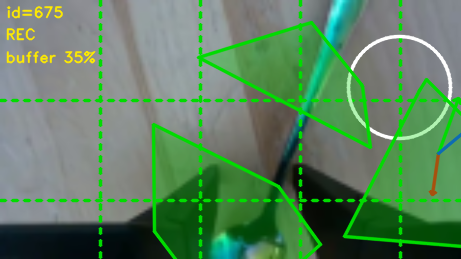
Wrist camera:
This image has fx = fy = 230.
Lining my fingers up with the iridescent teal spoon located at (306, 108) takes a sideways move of 20 mm right.
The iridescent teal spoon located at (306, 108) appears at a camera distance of 94 mm.
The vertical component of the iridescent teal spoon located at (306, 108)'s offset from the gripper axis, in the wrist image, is 32 mm up.
